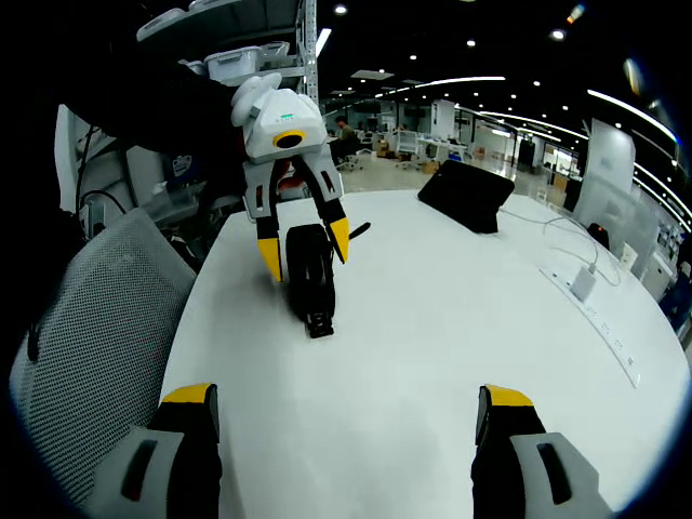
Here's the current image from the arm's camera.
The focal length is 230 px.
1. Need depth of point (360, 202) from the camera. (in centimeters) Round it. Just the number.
54
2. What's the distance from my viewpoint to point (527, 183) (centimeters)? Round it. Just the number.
327
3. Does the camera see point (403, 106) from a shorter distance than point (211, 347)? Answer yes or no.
no
